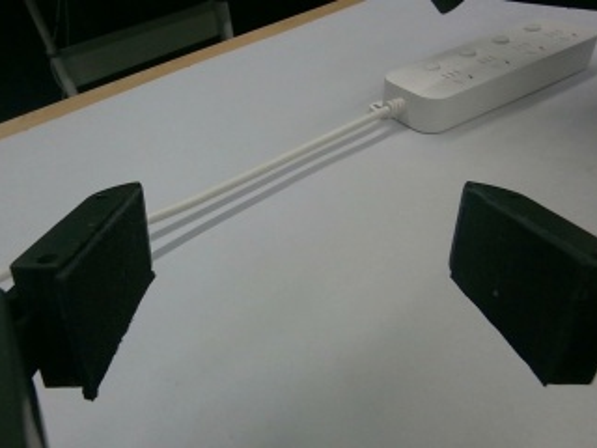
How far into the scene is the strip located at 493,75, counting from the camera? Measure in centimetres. 34.0 centimetres.
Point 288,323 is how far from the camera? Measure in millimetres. 216 millimetres.
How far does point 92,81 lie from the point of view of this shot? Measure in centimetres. 153.0 centimetres.
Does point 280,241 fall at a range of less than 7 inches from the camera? No.
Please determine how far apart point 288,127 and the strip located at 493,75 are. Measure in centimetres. 17.5 centimetres.
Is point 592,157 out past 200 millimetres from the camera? Yes.
